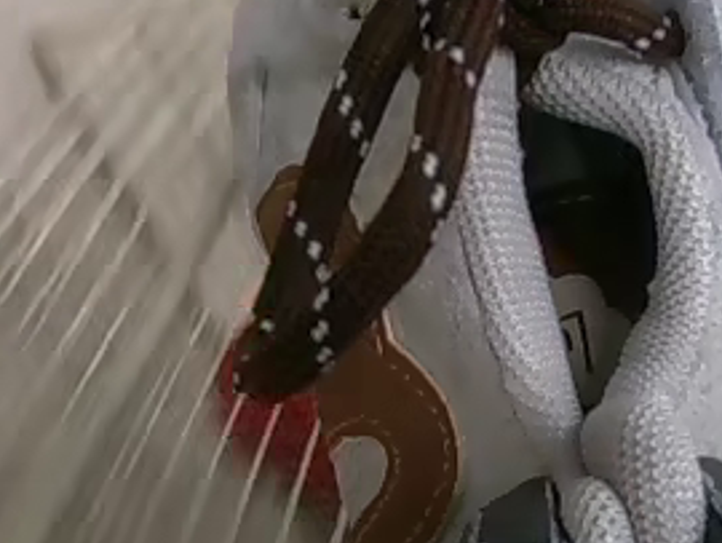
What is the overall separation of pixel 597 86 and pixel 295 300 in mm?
36

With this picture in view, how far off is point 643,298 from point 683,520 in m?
0.033

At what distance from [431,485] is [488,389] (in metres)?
0.013

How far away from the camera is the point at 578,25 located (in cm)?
10.4

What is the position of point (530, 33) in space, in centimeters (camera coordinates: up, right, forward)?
(2.3, 1.7, 10.5)

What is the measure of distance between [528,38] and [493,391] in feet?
0.115

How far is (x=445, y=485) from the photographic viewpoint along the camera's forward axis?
0.337ft

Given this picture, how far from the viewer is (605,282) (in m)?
0.107

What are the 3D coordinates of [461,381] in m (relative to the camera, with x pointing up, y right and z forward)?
(-0.011, 0.010, 0.101)

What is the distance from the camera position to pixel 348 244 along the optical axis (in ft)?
0.343

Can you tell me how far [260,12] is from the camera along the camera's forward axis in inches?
5.86

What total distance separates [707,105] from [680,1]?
11mm

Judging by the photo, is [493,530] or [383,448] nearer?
[493,530]

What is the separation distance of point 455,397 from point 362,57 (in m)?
0.034

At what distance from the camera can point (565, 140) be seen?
108 mm

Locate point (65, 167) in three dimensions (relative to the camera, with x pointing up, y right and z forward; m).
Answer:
(0.029, -0.084, 0.326)

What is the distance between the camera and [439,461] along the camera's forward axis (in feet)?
0.339

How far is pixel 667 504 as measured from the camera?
0.078m

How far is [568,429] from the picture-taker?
9.2cm
